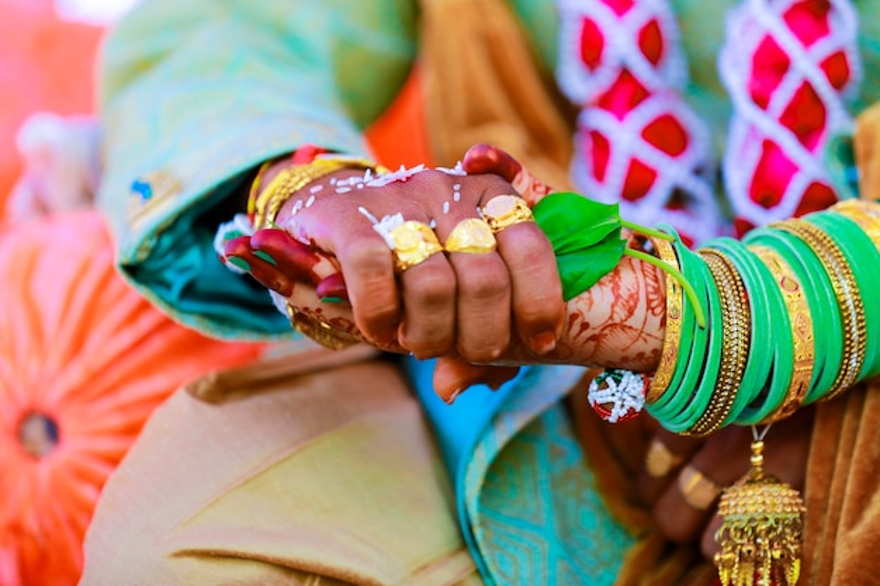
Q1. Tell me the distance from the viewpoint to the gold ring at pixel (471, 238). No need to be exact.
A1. 50 centimeters.

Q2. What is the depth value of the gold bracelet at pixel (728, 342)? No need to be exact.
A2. 54 centimeters.

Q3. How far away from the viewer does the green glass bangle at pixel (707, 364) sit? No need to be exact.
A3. 54 centimeters.

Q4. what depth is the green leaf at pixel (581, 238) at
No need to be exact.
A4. 53 centimeters.

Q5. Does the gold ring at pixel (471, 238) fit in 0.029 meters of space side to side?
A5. Yes.

